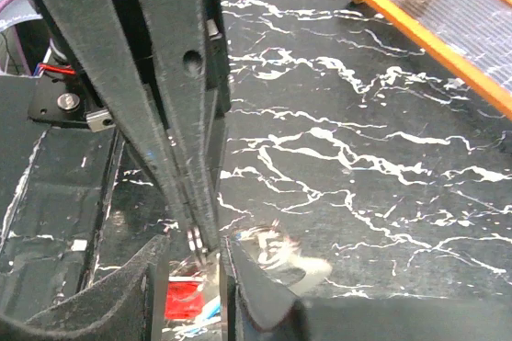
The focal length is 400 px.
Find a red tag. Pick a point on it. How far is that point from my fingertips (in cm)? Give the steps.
Where the fingertips would meet: at (191, 243), depth ≈ 14.9 cm
Red tag: at (184, 304), depth ≈ 28.1 cm
Ahead = object depth − fingertip depth = 28.1 − 14.9 = 13.2 cm
Right of the fingertips ≈ -1.2 cm
Down from the fingertips ≈ 5.9 cm
Total distance = √(ahead² + right² + down²) = √(13.2² + (-1.2)² + 5.9²) = 14.5 cm
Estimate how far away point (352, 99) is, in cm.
41.1
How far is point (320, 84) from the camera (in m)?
0.42
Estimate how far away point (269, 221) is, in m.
0.33
